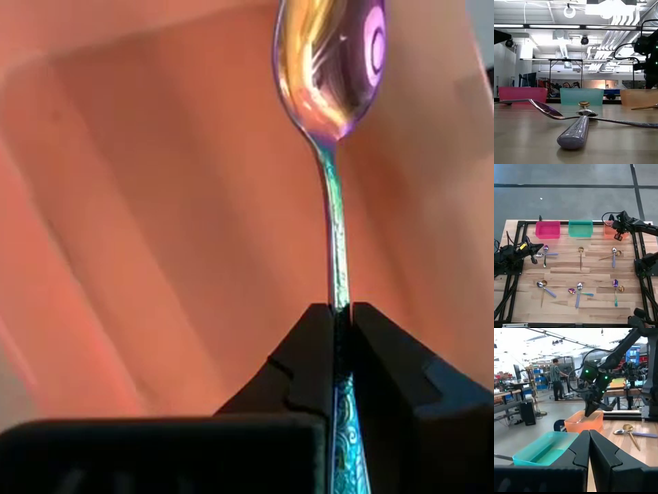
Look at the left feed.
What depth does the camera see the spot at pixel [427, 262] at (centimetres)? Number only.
15.3
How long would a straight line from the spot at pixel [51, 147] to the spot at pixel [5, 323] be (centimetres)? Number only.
5.5
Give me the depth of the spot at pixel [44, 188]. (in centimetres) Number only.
14.5
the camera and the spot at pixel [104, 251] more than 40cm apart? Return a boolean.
false
